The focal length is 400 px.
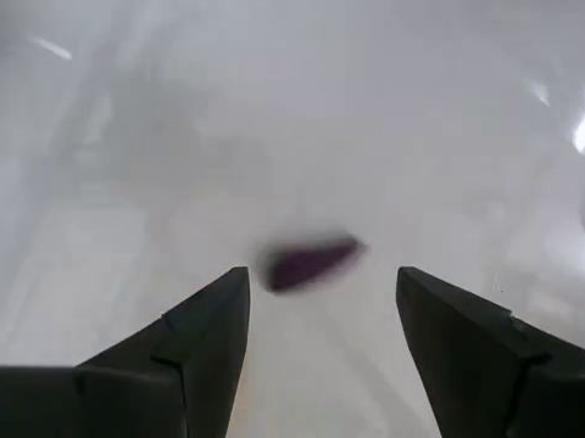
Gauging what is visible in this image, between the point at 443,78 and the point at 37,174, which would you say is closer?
the point at 37,174

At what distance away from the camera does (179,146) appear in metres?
0.186

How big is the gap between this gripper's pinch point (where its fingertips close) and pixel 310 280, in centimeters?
12.0

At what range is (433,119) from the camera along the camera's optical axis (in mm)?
224

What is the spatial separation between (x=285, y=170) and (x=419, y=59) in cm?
9.4

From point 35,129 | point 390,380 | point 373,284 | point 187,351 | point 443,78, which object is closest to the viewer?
point 187,351

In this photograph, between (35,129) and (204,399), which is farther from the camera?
(35,129)

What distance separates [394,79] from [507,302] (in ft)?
0.596

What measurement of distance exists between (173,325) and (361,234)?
170 mm

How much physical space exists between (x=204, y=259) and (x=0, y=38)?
12.6 centimetres

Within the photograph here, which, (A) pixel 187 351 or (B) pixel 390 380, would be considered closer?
(A) pixel 187 351

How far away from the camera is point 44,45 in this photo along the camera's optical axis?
15.9 cm

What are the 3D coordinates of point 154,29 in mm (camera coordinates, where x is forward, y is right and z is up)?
(170, -60, 82)

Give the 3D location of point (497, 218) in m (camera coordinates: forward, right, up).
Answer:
(0.258, 0.134, 0.000)

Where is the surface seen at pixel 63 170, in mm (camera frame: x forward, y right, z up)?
(174, -101, 21)

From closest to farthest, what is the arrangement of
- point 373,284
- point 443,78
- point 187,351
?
point 187,351 < point 443,78 < point 373,284

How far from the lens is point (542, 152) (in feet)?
0.838

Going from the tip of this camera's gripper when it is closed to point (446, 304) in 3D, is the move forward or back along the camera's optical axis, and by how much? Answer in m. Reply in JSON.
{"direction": "back", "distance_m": 0.029}

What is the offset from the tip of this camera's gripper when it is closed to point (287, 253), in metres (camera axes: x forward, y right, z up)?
(0.108, -0.012, 0.001)

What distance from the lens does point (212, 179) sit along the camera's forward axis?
19.5cm

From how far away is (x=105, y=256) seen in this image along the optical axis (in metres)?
0.189

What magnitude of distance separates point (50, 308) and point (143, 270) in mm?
46

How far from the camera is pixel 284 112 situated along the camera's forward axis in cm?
19.7

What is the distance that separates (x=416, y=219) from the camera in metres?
0.238

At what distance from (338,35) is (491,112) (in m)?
0.107

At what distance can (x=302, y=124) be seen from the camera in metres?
0.202

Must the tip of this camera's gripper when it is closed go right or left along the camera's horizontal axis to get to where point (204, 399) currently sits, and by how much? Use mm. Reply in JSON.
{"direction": "left", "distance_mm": 25}
